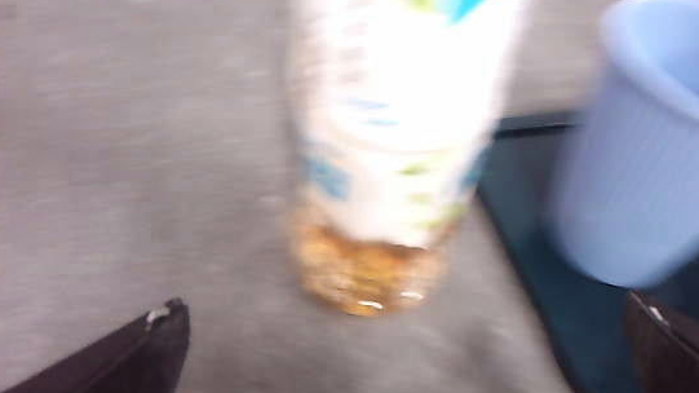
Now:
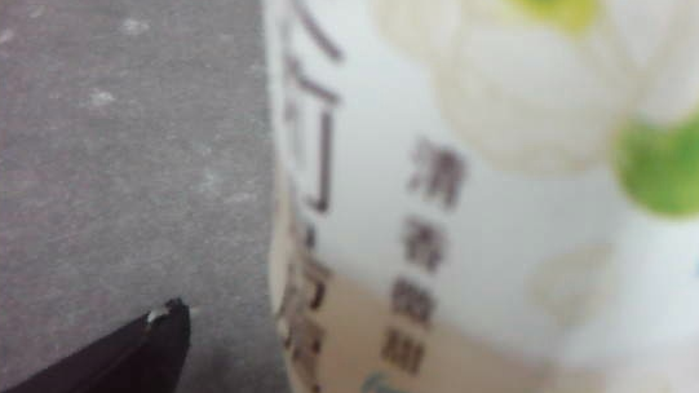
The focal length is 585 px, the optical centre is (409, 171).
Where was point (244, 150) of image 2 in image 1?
[257, 40]
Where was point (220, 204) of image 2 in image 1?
[240, 76]
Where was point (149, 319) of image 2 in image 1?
on the gripper
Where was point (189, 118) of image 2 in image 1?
[214, 14]
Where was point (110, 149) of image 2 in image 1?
[157, 32]
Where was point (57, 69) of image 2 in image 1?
out of view
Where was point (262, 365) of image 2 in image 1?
[270, 175]
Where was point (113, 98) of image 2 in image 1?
out of view
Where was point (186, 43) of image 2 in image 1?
out of view
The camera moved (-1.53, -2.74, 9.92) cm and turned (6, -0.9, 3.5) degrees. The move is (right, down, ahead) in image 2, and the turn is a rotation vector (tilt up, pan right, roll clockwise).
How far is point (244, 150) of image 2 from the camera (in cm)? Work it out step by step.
Match in image 1: (257, 40)
Lens distortion: small
With the camera's turn undone = (257, 40) rotated by (-6, 0.9, -3.5) degrees = (264, 112)
Parallax in y = 112 - 150 = -38 px
Pixels from centre = 112 - 171 = -59 px
Depth = (focal length * move down - pixels from centre * move ahead) / parallax = (585 * (-2.74) - (-59) * 9.92) / (-38) = (-1602.9 - (-585.28)) / (-38) = -1017.62 / (-38) = 26.8 cm
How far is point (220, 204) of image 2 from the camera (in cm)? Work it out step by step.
Match in image 1: (240, 76)
Lens distortion: small
With the camera's turn undone = (240, 76) rotated by (-6, 0.9, -3.5) degrees = (248, 148)
Parallax in y = 148 - 204 = -56 px
Pixels from centre = 148 - 171 = -23 px
Depth = (focal length * move down - pixels from centre * move ahead) / parallax = (585 * (-2.74) - (-23) * 9.92) / (-56) = (-1602.9 - (-228.16)) / (-56) = -1374.74 / (-56) = 24.5 cm
